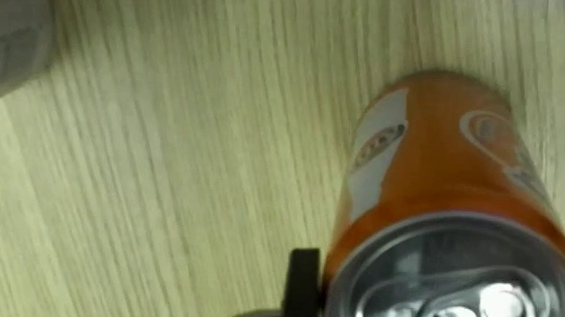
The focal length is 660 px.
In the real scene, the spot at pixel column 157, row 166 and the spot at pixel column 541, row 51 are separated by 139 mm, point to point.
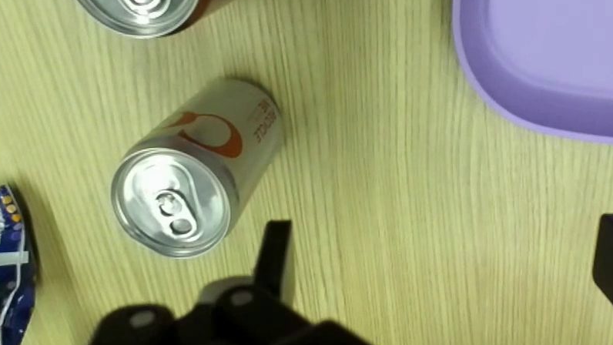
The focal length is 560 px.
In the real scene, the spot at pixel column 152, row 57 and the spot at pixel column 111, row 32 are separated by 26 mm, point to point.
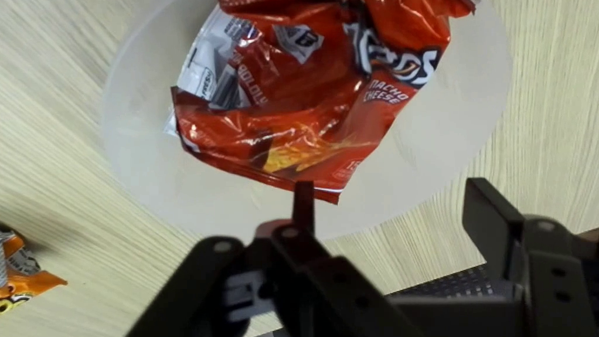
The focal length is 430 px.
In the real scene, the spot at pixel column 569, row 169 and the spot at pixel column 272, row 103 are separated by 391 mm, point to point.
